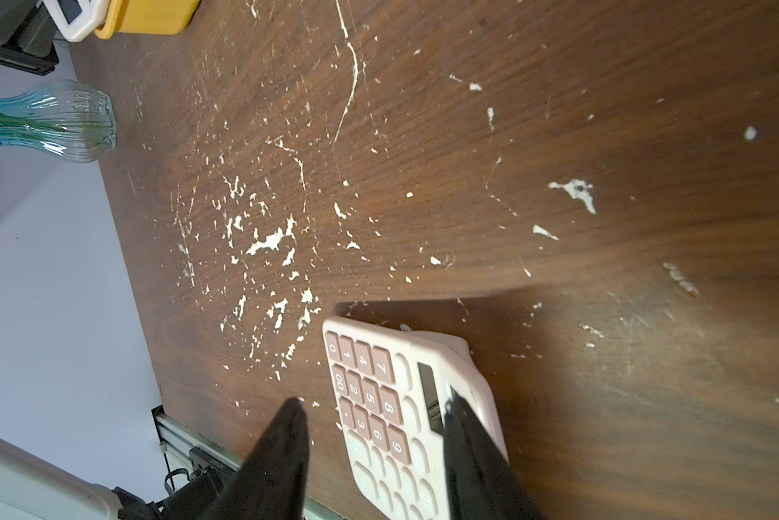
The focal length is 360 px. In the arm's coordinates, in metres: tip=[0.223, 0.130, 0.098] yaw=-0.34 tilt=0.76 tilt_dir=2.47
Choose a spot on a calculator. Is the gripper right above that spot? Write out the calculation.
Calculator: at (399, 373)
Where the gripper would land: (513, 300)
Error right in the picture ≈ -0.047 m
Error up in the picture ≈ -0.045 m
Picture right, in the arm's axes = (cos(yaw), sin(yaw)) = (cos(-0.34), sin(-0.34)) = (0.943, -0.333)
Picture up, in the arm's axes = (-sin(yaw), cos(yaw)) = (0.333, 0.943)
Move = error right × picture right + error up × picture up = -0.047 × (0.943, -0.333) + (-0.045) × (0.333, 0.943) = (-0.059, -0.027) m
New position = tip + move = (0.223, 0.130) + (-0.059, -0.027) = (0.164, 0.103) m
Length of the move = √((-0.059)² + (-0.027)²) = 0.065 m
Lined up (within 0.02 m)? 0.065 ≥ 0.02, so no
